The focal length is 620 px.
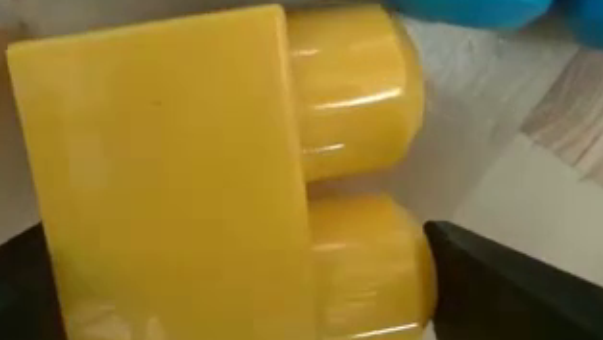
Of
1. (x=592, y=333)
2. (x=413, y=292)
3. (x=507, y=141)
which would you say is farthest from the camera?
(x=507, y=141)

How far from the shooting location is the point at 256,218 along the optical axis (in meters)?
0.09

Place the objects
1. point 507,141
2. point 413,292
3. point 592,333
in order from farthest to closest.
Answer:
1. point 507,141
2. point 413,292
3. point 592,333

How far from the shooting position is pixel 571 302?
3.19 inches

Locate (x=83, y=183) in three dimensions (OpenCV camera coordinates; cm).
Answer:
(-3.1, 0.2, 8.5)

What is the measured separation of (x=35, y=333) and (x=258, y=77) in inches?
1.82

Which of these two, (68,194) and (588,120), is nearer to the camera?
(68,194)

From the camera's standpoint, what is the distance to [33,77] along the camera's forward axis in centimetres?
8.0

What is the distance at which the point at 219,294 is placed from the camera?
0.307 feet

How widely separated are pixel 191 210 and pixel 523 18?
57 millimetres

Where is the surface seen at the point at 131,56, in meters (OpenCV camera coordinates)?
(-0.023, -0.015, 0.082)

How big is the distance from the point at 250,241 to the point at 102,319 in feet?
0.08

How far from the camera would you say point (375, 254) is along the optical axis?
0.10 meters

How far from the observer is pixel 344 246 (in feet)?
0.33

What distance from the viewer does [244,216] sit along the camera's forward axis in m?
0.09

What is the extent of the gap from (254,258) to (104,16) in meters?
0.05

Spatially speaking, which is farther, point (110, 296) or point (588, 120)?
point (588, 120)

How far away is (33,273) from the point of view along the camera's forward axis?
0.259ft

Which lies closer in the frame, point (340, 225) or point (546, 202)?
point (340, 225)

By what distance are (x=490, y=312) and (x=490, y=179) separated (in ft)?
0.14

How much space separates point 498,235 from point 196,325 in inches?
2.66

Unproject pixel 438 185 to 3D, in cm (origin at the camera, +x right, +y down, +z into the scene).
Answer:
(2.6, 0.3, 12.9)

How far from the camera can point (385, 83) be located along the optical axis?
3.75 inches
